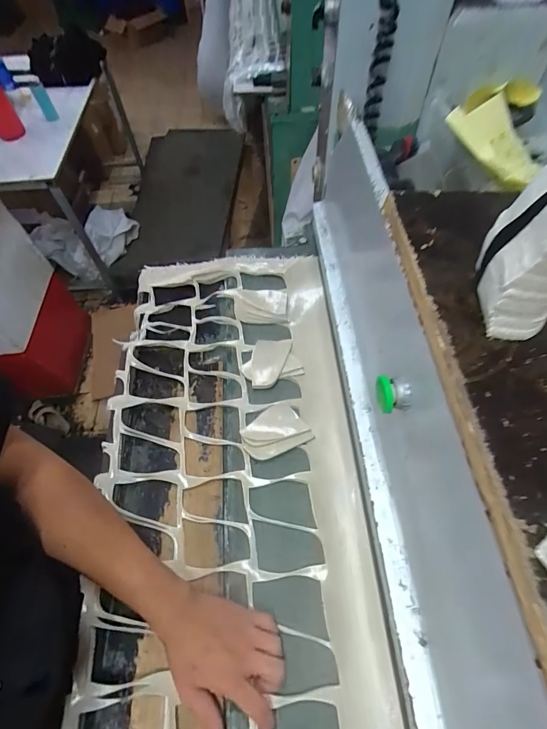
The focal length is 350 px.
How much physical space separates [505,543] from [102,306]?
2.37 m

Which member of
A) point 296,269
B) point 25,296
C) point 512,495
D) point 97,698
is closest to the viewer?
point 512,495

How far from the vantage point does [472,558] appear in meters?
0.45

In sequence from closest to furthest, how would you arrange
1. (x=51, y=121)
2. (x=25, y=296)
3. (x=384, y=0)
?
(x=384, y=0) < (x=25, y=296) < (x=51, y=121)

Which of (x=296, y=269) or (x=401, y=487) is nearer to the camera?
(x=401, y=487)

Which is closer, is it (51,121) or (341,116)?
(341,116)

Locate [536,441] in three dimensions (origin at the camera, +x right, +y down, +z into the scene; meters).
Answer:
(0.171, 0.050, 0.227)

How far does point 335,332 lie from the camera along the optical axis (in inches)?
21.64

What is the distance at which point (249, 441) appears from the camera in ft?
1.74

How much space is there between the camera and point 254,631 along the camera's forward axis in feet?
1.31

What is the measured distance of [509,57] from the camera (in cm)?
52.8

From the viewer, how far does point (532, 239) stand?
23.1cm

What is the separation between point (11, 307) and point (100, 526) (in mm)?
1255

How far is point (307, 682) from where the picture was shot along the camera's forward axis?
0.40m

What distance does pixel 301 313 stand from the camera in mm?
673

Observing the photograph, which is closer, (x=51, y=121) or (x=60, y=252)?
(x=51, y=121)

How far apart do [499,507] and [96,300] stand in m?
2.40

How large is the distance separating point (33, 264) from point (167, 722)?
171.5 centimetres

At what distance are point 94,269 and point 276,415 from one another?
206.3 cm

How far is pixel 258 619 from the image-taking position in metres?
0.41

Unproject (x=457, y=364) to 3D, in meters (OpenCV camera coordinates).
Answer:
(0.134, 0.000, 0.257)

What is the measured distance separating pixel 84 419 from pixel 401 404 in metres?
1.80

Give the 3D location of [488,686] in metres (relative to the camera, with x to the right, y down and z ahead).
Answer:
(0.241, 0.360, 0.394)
